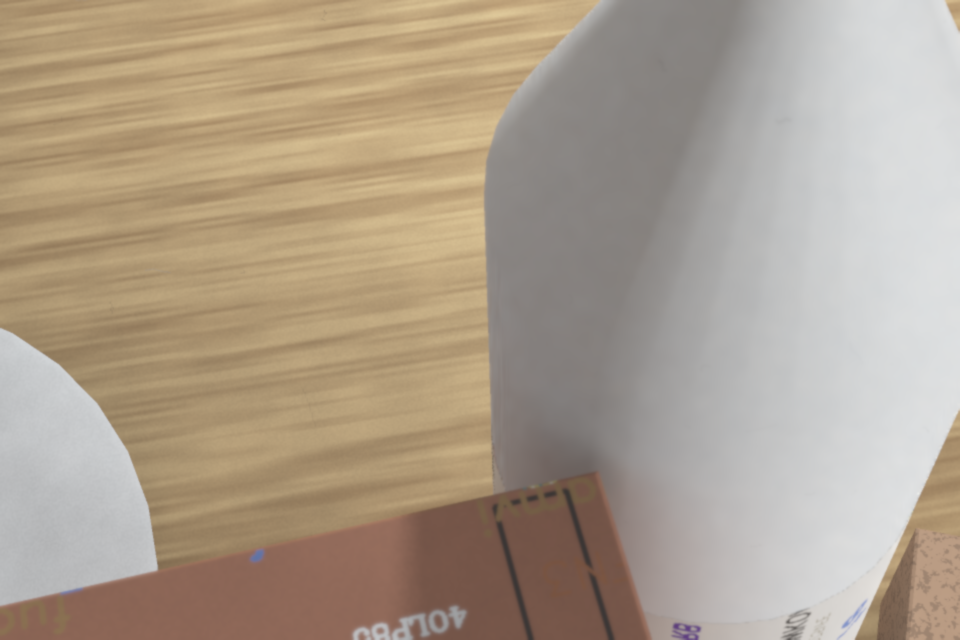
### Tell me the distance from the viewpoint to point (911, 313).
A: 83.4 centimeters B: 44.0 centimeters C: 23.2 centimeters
C

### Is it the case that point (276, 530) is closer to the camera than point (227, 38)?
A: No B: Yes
B

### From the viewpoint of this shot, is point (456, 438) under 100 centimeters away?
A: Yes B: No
A

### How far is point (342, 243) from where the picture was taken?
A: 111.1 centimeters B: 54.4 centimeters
B

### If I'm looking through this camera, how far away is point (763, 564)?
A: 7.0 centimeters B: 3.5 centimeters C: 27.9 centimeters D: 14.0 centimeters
C

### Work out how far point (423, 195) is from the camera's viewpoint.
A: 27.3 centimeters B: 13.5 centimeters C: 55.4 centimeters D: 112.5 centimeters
C

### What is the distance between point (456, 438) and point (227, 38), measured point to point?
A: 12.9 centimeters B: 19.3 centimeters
B

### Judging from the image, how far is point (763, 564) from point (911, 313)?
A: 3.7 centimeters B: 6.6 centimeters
B

